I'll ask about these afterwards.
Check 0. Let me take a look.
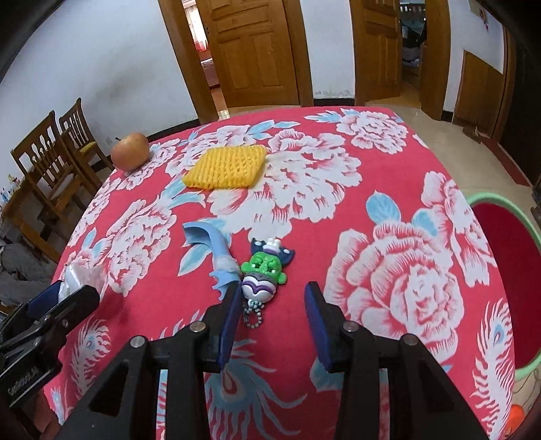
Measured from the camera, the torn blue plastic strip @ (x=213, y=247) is 0.140 m away.
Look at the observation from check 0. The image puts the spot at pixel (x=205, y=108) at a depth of 1.488 m.
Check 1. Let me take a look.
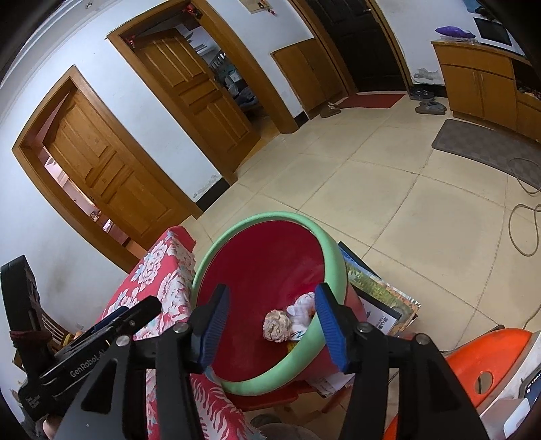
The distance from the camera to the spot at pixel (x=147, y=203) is 1.810 m.
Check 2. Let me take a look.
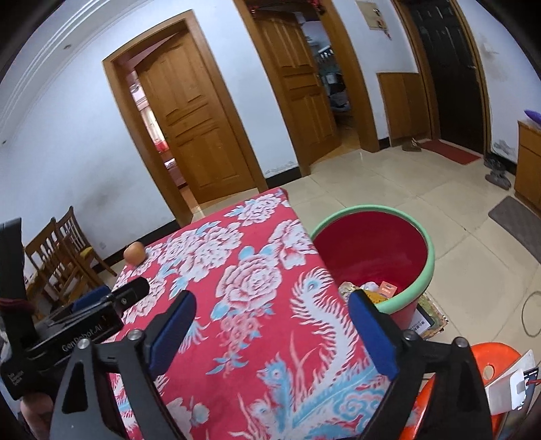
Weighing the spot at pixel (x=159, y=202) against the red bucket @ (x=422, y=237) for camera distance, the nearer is the red bucket @ (x=422, y=237).
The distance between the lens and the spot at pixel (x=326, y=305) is 0.241 m.
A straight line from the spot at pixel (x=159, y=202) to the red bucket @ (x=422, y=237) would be 2.088 m long.
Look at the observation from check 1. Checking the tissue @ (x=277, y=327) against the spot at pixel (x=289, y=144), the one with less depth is the tissue @ (x=277, y=327).
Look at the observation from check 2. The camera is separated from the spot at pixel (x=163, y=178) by 1.764 m.
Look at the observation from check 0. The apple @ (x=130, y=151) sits 0.255 m from the camera.
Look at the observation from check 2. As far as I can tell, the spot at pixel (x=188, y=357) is 0.234 m from the camera.
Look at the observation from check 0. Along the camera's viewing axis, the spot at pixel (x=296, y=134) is 0.247 m out.
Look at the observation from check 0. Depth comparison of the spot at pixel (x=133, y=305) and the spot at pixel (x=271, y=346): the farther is the spot at pixel (x=133, y=305).
